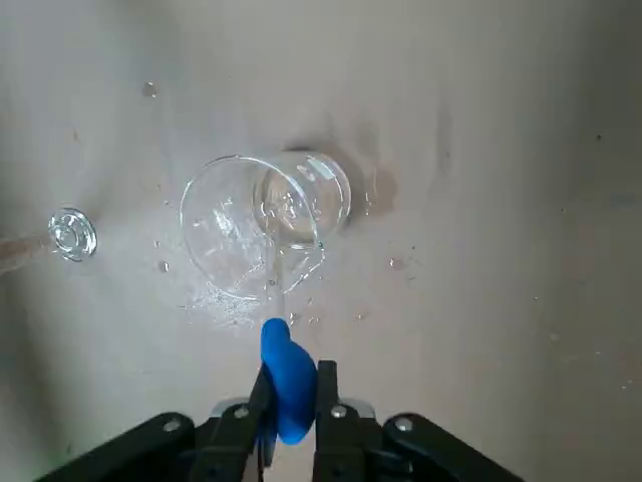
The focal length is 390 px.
[request] How far are the pincers' tips from the pipette (cm)?
[reply] 2.6 cm
